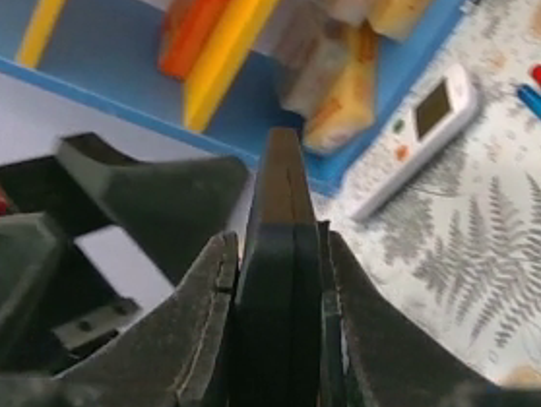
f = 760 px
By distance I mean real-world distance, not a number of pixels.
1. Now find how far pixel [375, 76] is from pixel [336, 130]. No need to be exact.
Approximately 57 mm
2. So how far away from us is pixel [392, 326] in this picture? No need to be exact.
Approximately 97 mm
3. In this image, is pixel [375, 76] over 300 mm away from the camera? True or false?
True
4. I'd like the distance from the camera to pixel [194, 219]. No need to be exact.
Approximately 325 mm
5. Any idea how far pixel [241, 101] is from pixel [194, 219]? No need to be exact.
Approximately 346 mm
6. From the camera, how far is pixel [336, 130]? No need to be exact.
Approximately 612 mm
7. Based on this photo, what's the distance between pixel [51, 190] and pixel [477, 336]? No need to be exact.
Approximately 246 mm
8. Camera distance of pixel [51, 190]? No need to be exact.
Approximately 357 mm
